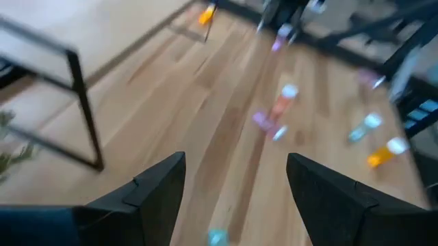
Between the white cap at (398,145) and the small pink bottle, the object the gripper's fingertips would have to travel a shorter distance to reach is the small pink bottle.
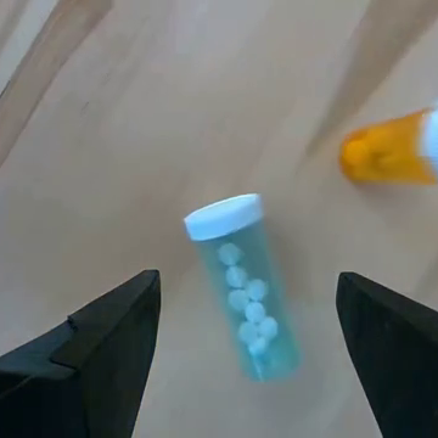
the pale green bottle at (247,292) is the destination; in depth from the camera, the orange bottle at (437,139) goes farther
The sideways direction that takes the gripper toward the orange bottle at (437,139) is right.
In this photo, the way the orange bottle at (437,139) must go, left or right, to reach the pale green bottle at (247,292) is left.
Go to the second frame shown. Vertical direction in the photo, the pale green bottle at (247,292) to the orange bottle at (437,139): up.
